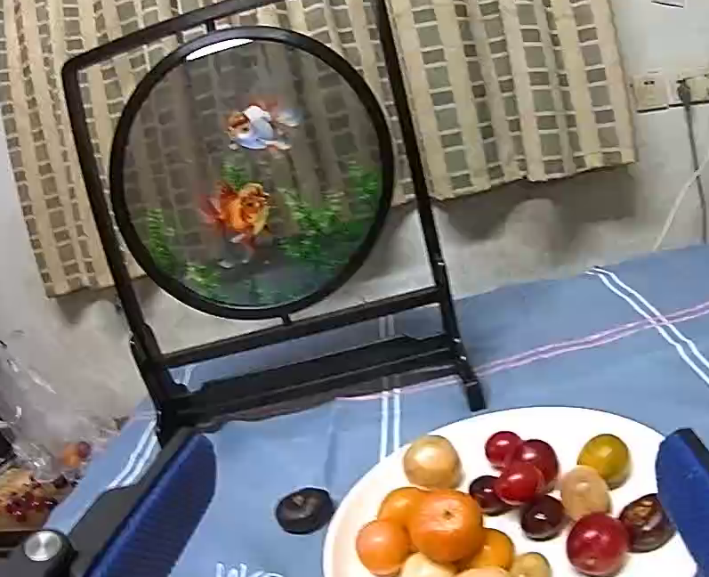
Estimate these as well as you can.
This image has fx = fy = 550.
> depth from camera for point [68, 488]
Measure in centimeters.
104.5
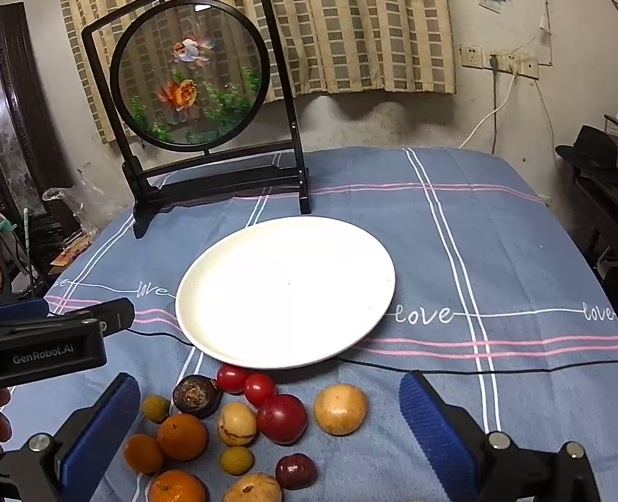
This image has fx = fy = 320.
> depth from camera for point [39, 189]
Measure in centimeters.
114.4
